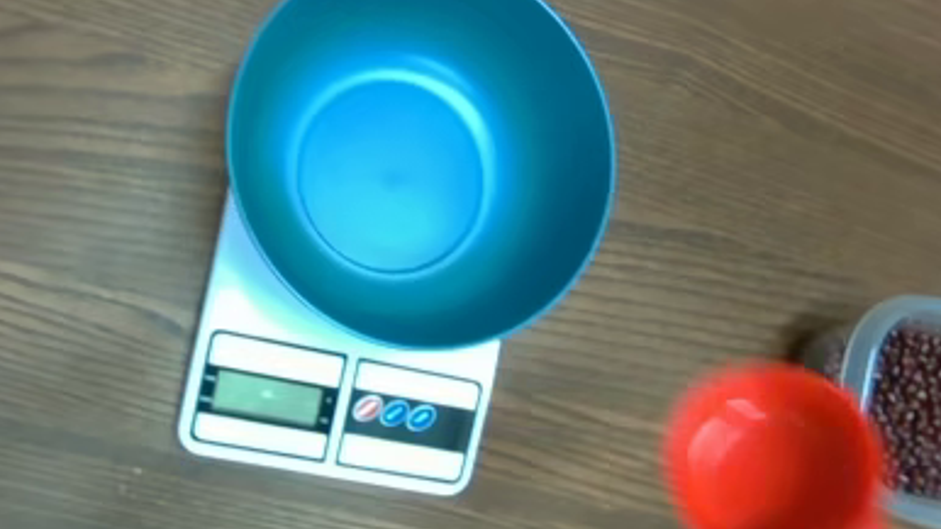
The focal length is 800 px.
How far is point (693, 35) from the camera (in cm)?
47.9
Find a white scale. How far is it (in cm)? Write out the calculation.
Pixel: (318, 403)
Endpoints: (201, 322), (492, 387)
Apparent span = sqrt((492 - 201)^2 + (387 - 322)^2) = 298 px
Physical span: about 15.2 cm
Depth = focal length * physical span / apparent span = 800 * 15.2 / 298 = 40.8 cm
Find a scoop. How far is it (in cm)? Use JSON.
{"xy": [774, 449], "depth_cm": 25.6}
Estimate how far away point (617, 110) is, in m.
0.464
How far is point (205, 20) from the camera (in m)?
0.407
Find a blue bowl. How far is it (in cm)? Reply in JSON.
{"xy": [420, 127], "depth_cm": 39.2}
